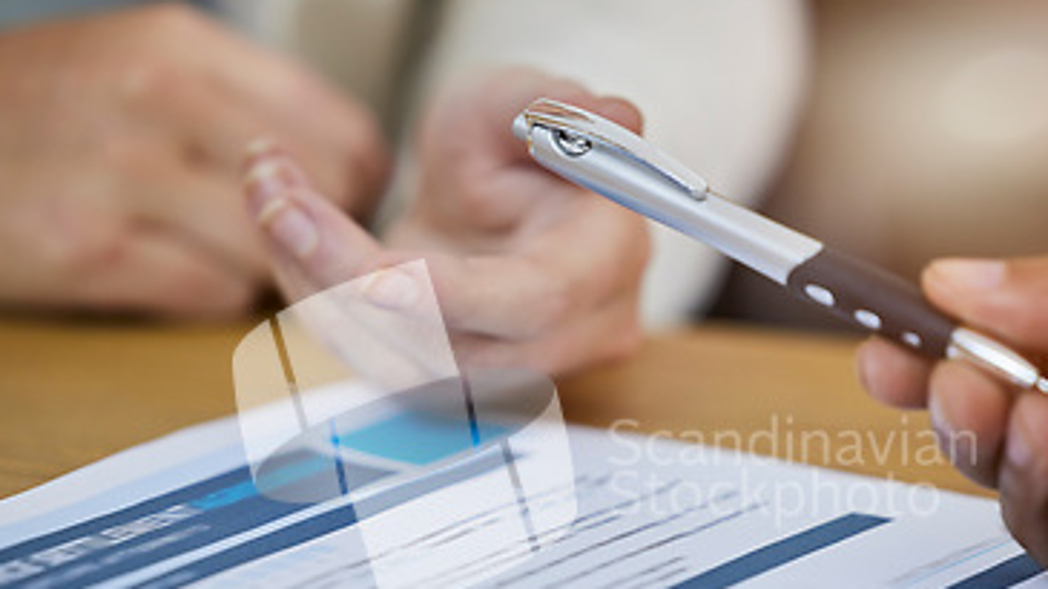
Please tell me the depth of the pen clip as seen from the camera. Answer: Approx. 23.1 in.
Can you estimate how long the dark pen barrel is? Answer: Approx. 1.4 in.
Looking at this picture, how long is the pen clip? Answer: Approx. 1.8 in.
